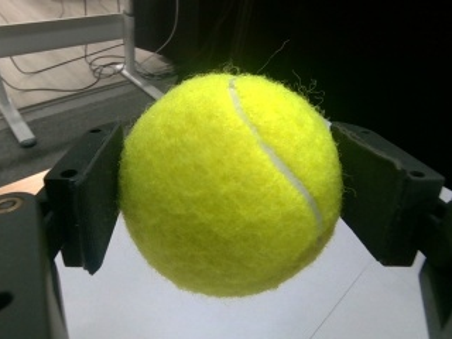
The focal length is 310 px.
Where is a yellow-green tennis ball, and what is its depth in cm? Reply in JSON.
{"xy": [229, 173], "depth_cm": 7.8}
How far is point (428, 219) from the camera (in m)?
0.076
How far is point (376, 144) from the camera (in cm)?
9.0
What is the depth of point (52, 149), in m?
1.462
